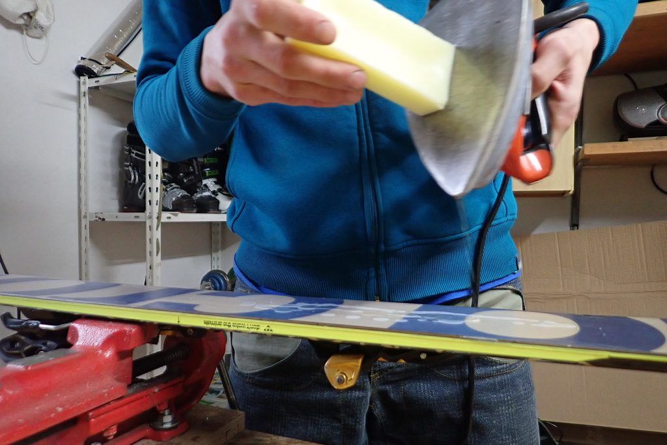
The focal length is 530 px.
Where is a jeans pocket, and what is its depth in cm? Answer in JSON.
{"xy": [284, 370], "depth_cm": 93.9}
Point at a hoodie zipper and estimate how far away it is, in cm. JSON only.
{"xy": [373, 198], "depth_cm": 88.9}
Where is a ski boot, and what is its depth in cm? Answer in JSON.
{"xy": [134, 174], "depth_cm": 185.4}
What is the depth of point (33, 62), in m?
1.642
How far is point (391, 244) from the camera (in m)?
0.896
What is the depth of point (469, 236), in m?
0.912
